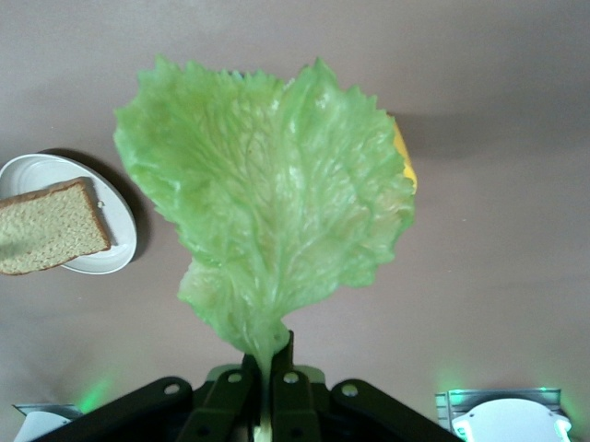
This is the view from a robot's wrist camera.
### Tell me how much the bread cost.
I can't tell the bread's price from a photo.

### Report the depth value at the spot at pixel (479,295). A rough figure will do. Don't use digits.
fifty centimetres

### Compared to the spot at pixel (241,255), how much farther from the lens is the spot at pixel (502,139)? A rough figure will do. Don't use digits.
twenty-six centimetres

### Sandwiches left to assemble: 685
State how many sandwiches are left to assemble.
685 sandwiches

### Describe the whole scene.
A black gripper holds a green lettuce leaf by its stem above a plain greyish-brown surface. To the left, a slice of bread rests on a white plate, and something yellow peeks out from behind the leaf. Two white devices with a green glow sit at the bottom corners.

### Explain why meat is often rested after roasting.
Resting lets the juices settle back through the meat, so less runs out when it is carved.

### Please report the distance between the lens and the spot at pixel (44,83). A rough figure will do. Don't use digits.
forty-two centimetres

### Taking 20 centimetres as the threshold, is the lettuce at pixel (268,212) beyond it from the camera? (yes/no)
no

